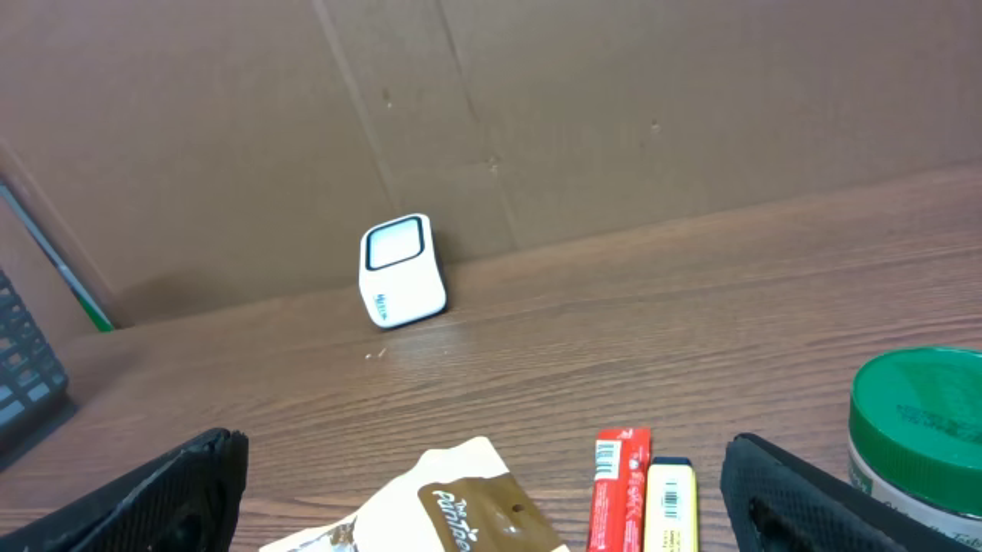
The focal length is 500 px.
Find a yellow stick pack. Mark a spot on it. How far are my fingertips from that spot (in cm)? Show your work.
Where the fingertips would meet: pixel (486, 456), depth: about 9.5 cm
Yellow stick pack: pixel (669, 506), depth: about 25.6 cm
Ahead = object depth - fingertip depth = 25.6 - 9.5 = 16.1 cm
Right of the fingertips: about 9.5 cm
Down from the fingertips: about 8.6 cm
Straight-line distance = sqrt(ahead^2 + right^2 + down^2) = sqrt(16.1^2 + 9.5^2 + 8.6^2) = 20.6 cm
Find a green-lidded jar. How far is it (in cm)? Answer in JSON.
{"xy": [921, 437], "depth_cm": 17.3}
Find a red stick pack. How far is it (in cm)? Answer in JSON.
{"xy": [619, 488], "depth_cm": 27.9}
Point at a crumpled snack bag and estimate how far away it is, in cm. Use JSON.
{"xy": [461, 514], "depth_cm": 28.4}
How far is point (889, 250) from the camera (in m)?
0.406
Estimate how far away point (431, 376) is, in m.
0.455
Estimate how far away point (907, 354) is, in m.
0.204
